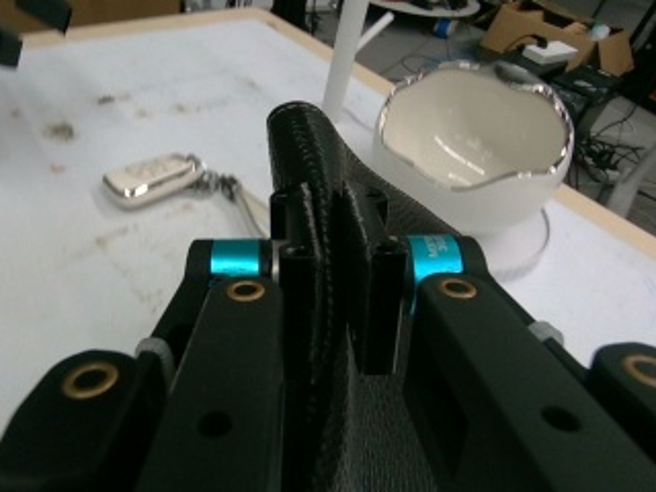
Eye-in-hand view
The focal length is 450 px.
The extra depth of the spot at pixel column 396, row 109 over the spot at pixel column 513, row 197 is five centimetres.
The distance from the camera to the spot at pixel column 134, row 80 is forty-five centimetres.
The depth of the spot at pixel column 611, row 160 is one hundred eighty-four centimetres.
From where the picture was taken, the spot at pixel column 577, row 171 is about one hundred seventy-nine centimetres away.
